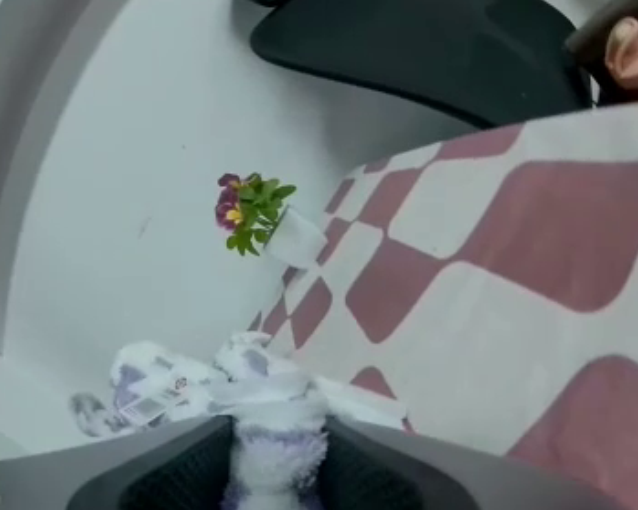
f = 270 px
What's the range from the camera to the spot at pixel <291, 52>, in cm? 31 cm
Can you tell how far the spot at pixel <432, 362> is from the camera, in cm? 12 cm
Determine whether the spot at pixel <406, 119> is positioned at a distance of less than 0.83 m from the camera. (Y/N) Y
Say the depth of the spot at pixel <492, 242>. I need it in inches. 5 in
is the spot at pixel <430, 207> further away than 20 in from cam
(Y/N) N
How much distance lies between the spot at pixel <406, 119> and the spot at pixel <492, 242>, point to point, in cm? 49 cm
